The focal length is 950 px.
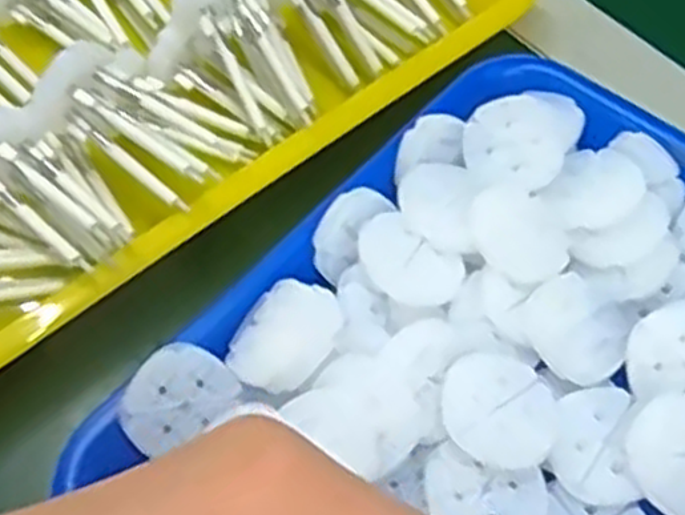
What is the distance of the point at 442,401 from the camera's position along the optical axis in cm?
29.4

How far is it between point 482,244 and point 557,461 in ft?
0.24

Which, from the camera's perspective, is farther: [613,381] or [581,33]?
[581,33]

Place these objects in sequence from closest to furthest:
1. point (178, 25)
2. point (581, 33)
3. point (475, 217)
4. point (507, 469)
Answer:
point (507, 469) < point (475, 217) < point (178, 25) < point (581, 33)

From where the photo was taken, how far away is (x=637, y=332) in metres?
0.30

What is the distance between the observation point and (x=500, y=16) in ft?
1.26

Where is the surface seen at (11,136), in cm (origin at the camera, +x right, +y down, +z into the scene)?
(-11.5, -4.2, 33.0)

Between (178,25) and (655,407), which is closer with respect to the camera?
(655,407)

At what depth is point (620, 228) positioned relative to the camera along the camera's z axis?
325mm

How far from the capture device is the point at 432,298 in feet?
1.03

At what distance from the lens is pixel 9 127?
1.073 ft

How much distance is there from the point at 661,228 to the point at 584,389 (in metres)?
0.06

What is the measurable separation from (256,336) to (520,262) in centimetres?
9.1

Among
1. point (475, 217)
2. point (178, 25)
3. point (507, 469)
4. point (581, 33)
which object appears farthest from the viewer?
point (581, 33)

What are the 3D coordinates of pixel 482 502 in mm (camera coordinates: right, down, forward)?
(42, 73, 288)

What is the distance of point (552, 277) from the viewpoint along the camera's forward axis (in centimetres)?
31.5

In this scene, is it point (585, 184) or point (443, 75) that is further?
point (443, 75)

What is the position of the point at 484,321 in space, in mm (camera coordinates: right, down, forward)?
(47, 21, 312)

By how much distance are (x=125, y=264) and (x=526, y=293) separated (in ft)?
0.45

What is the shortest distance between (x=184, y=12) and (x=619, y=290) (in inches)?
7.41

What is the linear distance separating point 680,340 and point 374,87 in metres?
0.15

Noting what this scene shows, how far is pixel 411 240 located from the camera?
0.32 metres

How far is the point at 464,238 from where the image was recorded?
31.9 cm
